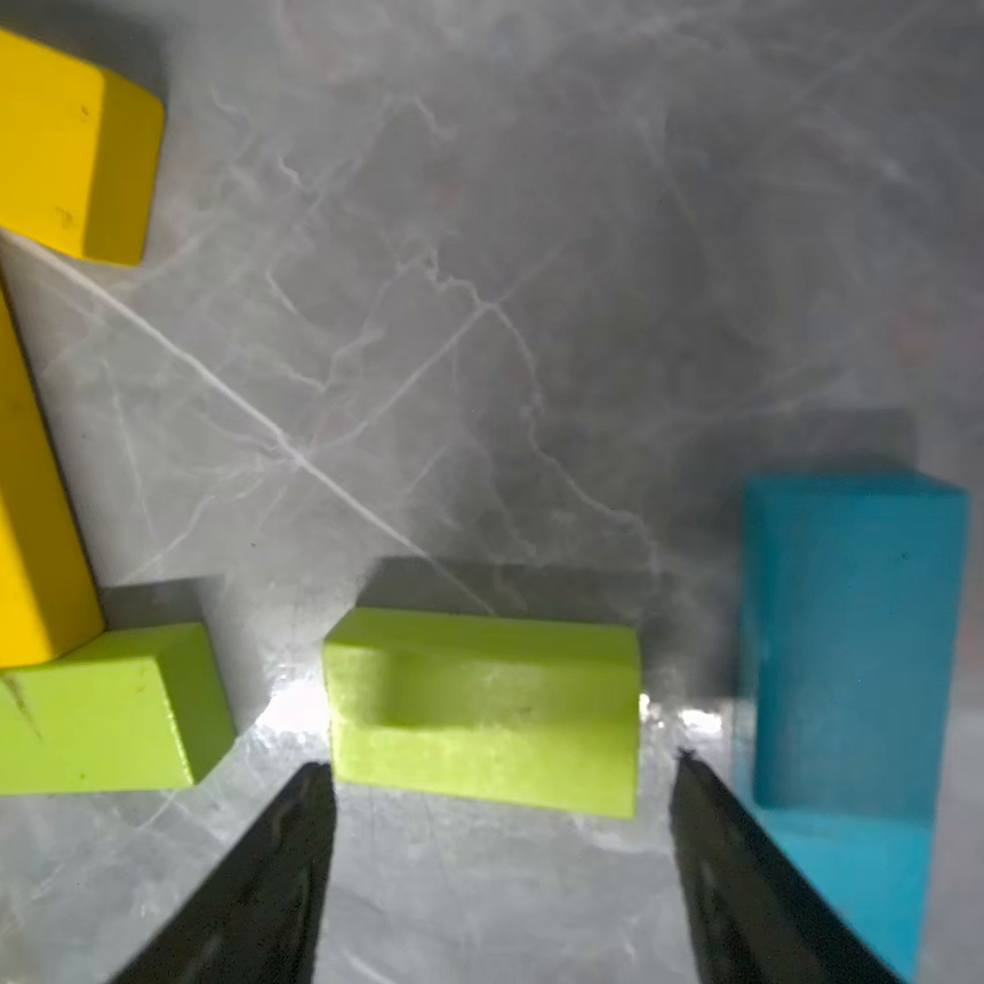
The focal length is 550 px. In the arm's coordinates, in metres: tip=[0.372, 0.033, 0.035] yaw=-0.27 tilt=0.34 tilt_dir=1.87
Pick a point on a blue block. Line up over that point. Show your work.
Blue block: at (854, 640)
Where the gripper would land: (489, 767)
Offset right in the picture ≈ 0.058 m
Offset up in the picture ≈ 0.029 m
Picture right, in the arm's axes = (cos(yaw), sin(yaw)) = (cos(-0.27), sin(-0.27)) = (0.964, -0.267)
Picture up, in the arm's axes = (-sin(yaw), cos(yaw)) = (0.267, 0.964)
Move = offset right * picture right + offset up * picture up = 0.058 * (0.964, -0.267) + 0.029 * (0.267, 0.964) = (0.064, 0.012) m
Goal = tip + move = (0.372, 0.033) + (0.064, 0.012) = (0.436, 0.045) m
Distance to move = sqrt(0.064^2 + 0.012^2) = 0.065 m
Lined up before moving (within 0.02 m)? 0.065 >= 0.02, so no
